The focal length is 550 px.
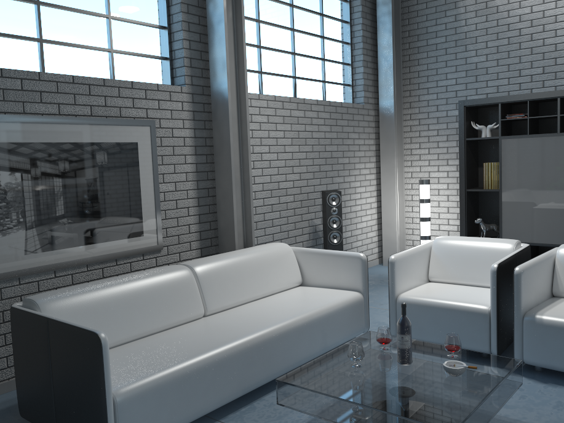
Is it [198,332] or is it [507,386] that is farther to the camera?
[198,332]

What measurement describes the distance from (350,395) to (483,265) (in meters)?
2.04

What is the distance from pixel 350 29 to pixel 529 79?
212 centimetres

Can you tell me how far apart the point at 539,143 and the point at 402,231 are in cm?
206

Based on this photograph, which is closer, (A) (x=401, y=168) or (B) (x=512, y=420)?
(B) (x=512, y=420)

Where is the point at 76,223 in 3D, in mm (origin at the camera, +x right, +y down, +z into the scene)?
(-1402, 82, 3719)

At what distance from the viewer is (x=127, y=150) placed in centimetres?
401

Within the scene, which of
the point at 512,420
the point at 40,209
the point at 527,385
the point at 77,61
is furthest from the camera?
the point at 77,61

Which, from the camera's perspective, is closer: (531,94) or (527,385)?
(527,385)

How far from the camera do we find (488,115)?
5.94 meters

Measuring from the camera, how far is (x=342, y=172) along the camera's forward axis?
6258 millimetres

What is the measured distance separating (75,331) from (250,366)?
1.02 meters

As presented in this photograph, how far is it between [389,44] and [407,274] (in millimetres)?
3500

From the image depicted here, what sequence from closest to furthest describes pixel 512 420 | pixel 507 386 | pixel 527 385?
pixel 507 386 < pixel 512 420 < pixel 527 385

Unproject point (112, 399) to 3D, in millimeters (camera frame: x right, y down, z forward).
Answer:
(-754, 837, 2432)

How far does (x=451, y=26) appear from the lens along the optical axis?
633 cm

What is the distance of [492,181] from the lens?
5.68m

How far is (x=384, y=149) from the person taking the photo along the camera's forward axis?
21.9ft

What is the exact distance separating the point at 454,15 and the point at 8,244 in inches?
209

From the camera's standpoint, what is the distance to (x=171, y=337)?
3.17 metres

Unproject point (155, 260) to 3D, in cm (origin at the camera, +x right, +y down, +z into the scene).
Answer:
(-99, 38, 426)

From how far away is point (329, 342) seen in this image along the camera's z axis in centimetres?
368

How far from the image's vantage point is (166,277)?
3433 millimetres
